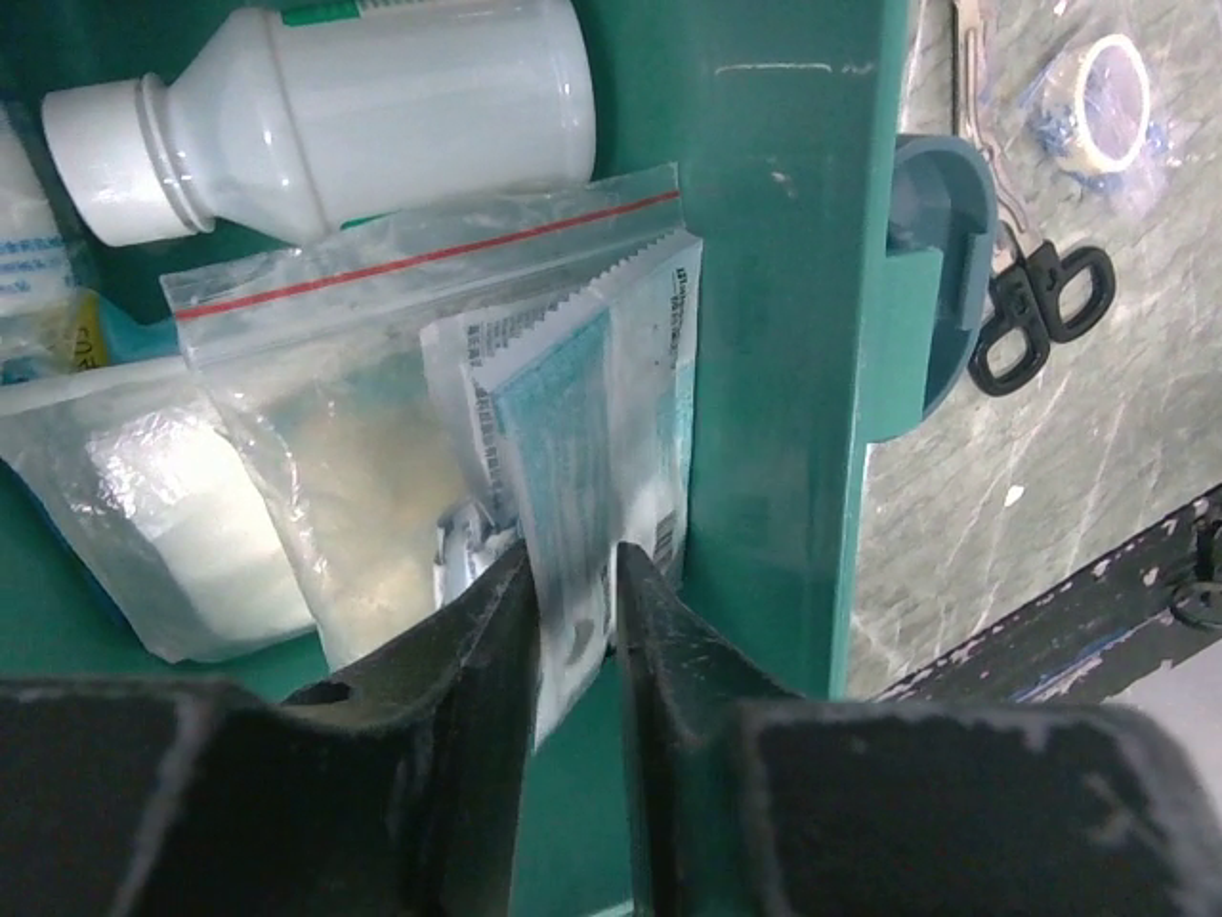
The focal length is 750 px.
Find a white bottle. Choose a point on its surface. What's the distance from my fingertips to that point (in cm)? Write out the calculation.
Where the fingertips would meet: at (615, 558), depth ≈ 14.9 cm
White bottle: at (325, 115), depth ≈ 13.5 cm
Ahead = object depth − fingertip depth = 13.5 − 14.9 = -1.4 cm
Right of the fingertips ≈ -5.3 cm
Down from the fingertips ≈ -8.2 cm
Straight-line distance = √(ahead² + right² + down²) = √((-1.4)² + (-5.3)² + (-8.2)²) = 9.9 cm
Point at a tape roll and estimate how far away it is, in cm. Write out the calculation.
Position in the image: (1096, 86)
Edge pixels: (1045, 94), (1150, 112)
Span in the image = √((1150 − 1045)² + (112 − 94)²) = 107 px
Real span ≈ 3.2 cm
Depth = focal length × real span / span in the image = 750 × 3.2 / 107 = 22.4 cm
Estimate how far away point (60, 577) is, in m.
0.176
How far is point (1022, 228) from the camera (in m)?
0.249
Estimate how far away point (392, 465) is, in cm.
13.9
